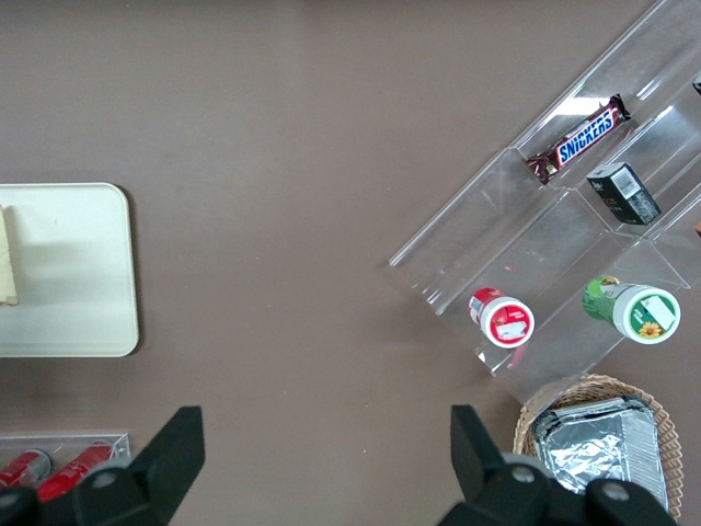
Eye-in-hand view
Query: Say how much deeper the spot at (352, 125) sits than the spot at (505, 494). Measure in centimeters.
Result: approx. 50.2 cm
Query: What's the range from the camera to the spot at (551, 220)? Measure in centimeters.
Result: approx. 59.9 cm
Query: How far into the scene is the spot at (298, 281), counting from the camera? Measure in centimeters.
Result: approx. 62.8 cm
